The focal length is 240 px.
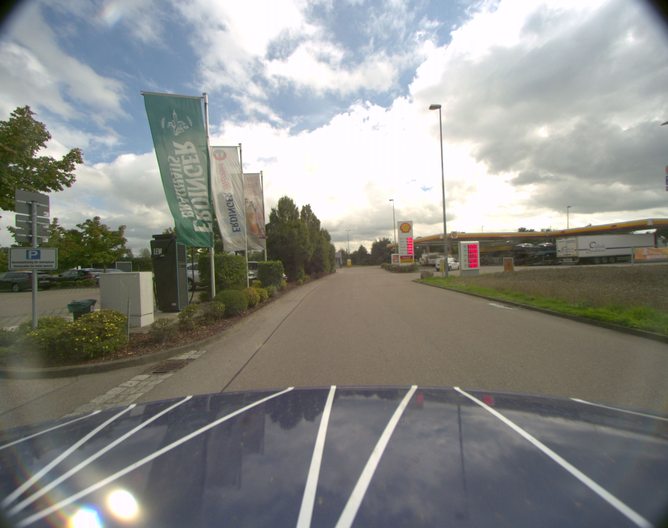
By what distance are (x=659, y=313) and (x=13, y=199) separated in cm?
1511

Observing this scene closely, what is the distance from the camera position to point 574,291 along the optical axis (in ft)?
24.7

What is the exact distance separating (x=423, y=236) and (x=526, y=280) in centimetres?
3434

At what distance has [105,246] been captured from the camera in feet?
62.0

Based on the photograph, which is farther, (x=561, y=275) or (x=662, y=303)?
(x=561, y=275)

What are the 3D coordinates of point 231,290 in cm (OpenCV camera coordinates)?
(-367, 93, 853)

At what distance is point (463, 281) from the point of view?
13996mm

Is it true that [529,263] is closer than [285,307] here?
No

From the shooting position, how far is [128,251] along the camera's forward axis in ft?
67.0

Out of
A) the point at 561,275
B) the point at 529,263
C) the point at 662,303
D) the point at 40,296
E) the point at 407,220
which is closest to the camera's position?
the point at 662,303

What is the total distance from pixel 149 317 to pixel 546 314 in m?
10.3

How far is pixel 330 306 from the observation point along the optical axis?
29.8 ft

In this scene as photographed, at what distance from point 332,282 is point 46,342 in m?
16.5

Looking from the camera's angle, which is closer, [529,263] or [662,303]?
[662,303]

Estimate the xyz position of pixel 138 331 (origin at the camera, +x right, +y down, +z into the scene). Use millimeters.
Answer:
(-4534, 1560, 5550)

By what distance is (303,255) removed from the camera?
16.0 metres

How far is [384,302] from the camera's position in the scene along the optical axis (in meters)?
9.56

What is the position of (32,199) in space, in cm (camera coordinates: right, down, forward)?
(-749, -161, 597)

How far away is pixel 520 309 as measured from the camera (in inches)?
291

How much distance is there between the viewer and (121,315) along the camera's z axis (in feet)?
18.3

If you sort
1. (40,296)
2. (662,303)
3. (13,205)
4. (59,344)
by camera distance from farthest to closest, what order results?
(40,296) > (13,205) > (662,303) > (59,344)

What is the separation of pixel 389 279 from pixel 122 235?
23246 mm

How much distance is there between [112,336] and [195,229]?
3581 mm
